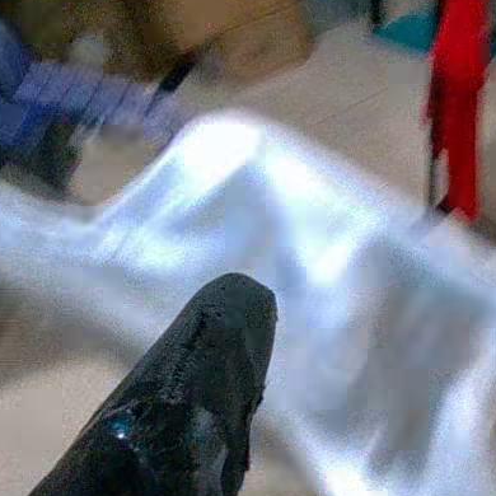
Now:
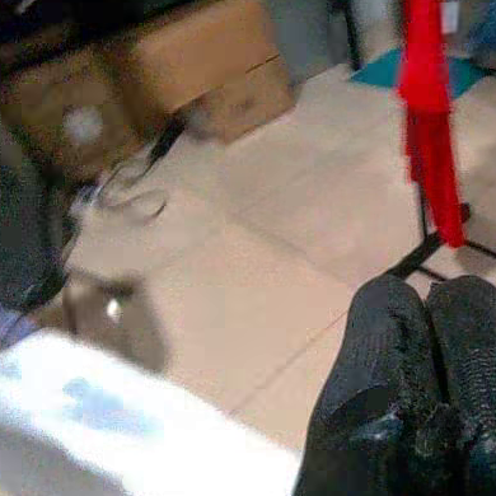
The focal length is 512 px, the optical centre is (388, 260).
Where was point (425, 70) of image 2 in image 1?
[462, 34]
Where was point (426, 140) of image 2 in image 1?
[451, 107]
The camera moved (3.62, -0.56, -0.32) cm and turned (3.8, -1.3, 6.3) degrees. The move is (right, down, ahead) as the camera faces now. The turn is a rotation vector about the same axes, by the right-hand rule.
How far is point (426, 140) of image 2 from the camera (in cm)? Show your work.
In image 1: (451, 107)
Lens distortion: small
With the camera's turn undone = (451, 107) rotated by (-3.8, 1.3, -6.3) degrees = (446, 136)
Disparity in x = 446 - 426 = 20 px
Pixels from centre = 446 - 388 = 58 px
Depth = (focal length × move right - pixels from centre × move ahead) / disparity = (512 × 3.62 - 58 × (-0.32)) / 20 = (1853.44 - (-18.56)) / 20 = 1872 / 20 = 93.6 cm
